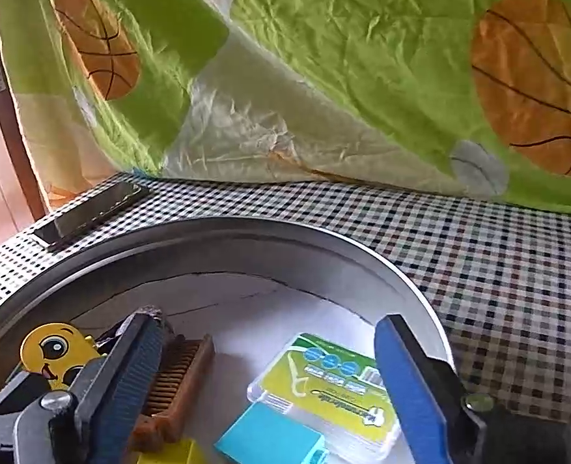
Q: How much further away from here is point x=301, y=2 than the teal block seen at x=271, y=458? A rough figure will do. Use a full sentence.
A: How much farther point x=301, y=2 is than the teal block seen at x=271, y=458 from the camera: 17 cm.
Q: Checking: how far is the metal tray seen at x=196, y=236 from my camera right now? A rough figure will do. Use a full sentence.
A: The distance from the camera to the metal tray seen at x=196, y=236 is 29 cm.
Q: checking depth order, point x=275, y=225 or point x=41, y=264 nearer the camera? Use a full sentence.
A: From the camera's viewpoint, the closer of point x=275, y=225 and point x=41, y=264 is point x=275, y=225.
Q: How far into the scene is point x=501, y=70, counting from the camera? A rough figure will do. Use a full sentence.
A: The distance from the camera to point x=501, y=70 is 28 cm.
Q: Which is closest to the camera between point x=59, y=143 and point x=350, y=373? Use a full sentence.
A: From the camera's viewpoint, the closer of point x=59, y=143 and point x=350, y=373 is point x=350, y=373.
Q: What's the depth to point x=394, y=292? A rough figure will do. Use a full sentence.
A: Point x=394, y=292 appears at a camera distance of 21 cm.
